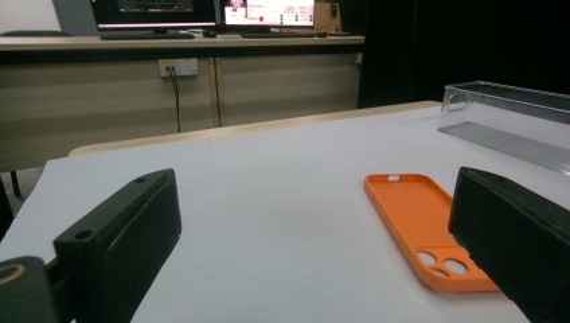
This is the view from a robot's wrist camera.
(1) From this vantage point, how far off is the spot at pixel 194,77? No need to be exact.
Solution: 5 feet
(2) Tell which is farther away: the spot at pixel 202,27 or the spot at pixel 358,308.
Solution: the spot at pixel 202,27
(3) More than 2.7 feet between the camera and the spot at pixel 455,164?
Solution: no
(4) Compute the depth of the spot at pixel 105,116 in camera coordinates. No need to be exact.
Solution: 4 feet
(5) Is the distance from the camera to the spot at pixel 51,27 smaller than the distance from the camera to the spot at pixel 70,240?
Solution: no
